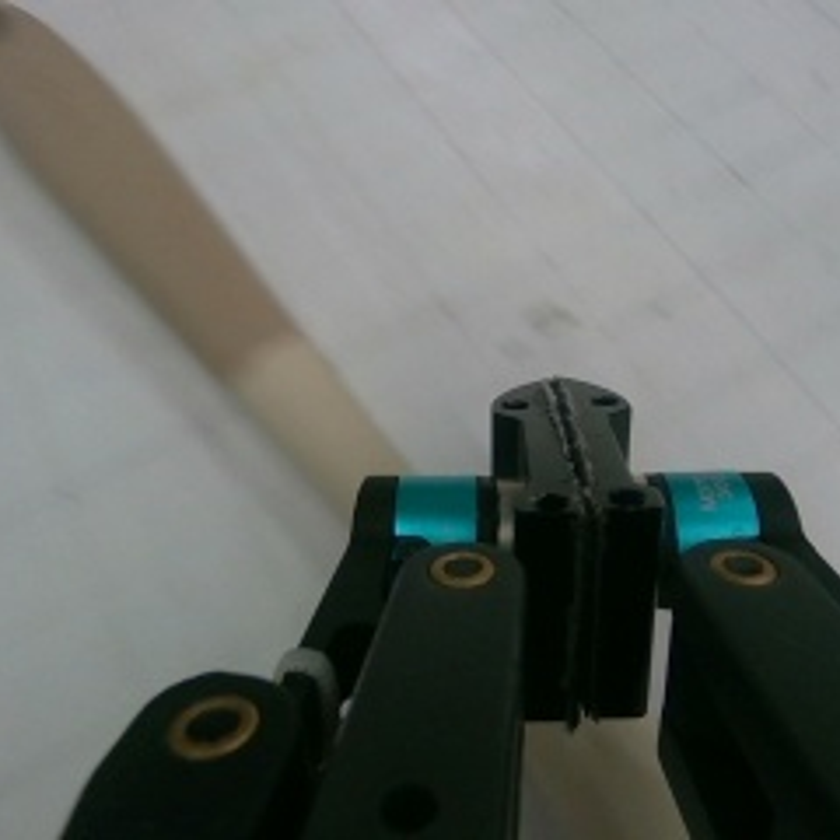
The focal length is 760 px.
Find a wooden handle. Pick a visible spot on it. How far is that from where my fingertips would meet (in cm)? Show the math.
Where the fingertips would meet: pixel (535, 476), depth ~ 11.2 cm
Wooden handle: pixel (85, 148), depth ~ 16.1 cm
Ahead = object depth - fingertip depth = 16.1 - 11.2 = 4.9 cm
Right of the fingertips ~ -9.2 cm
Down from the fingertips ~ -6.6 cm
Total distance = sqrt(ahead**2 + right**2 + down**2) = sqrt(4.9**2 + (-9.2)**2 + (-6.6)**2) = 12.3 cm
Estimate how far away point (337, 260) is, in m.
0.147
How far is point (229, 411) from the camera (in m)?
0.131
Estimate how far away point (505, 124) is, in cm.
16.6
